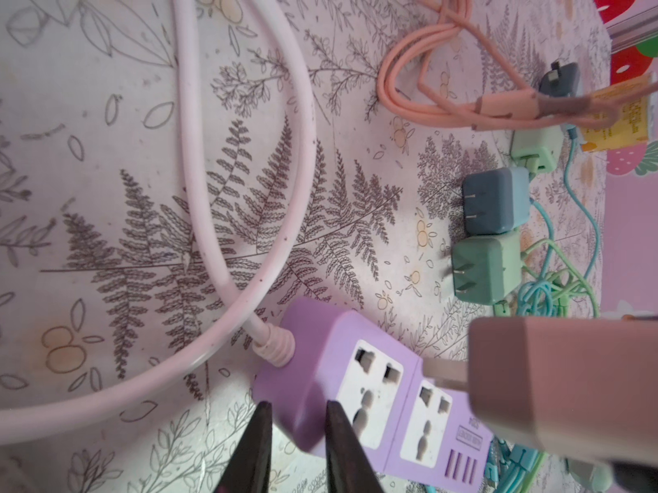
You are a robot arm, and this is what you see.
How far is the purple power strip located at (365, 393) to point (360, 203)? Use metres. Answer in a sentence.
Taking depth into account, the purple power strip located at (365, 393) and point (360, 203) are 0.086 metres apart.
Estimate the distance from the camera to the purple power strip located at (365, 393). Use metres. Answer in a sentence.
In this image, the depth of the purple power strip located at (365, 393) is roughly 0.113 metres.
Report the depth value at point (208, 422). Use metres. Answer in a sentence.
Point (208, 422) has a depth from the camera of 0.098 metres.
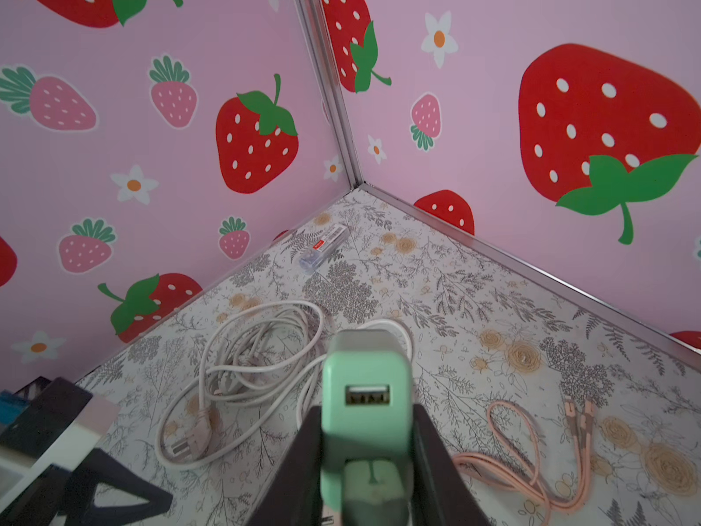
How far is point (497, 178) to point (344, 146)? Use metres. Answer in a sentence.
Taking depth into account, point (497, 178) and point (344, 146) are 0.385 metres apart.
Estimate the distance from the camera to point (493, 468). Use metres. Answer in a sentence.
In this image, the depth of point (493, 468) is roughly 0.299 metres.
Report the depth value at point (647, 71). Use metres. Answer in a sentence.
Point (647, 71) has a depth from the camera of 0.248 metres.
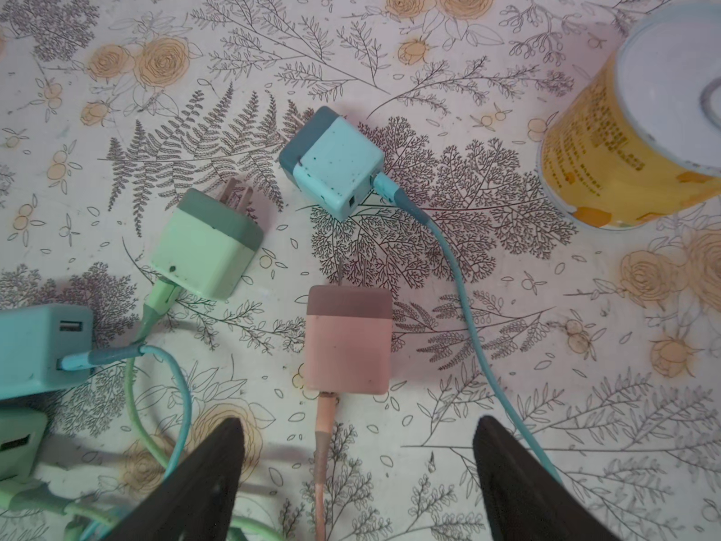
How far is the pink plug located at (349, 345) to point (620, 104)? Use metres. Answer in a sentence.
Taking depth into account, the pink plug located at (349, 345) and point (620, 104) are 0.147 metres apart.
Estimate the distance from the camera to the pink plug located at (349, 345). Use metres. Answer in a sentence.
In this image, the depth of the pink plug located at (349, 345) is roughly 0.142 metres.
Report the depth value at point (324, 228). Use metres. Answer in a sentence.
Point (324, 228) has a depth from the camera of 0.181 metres.
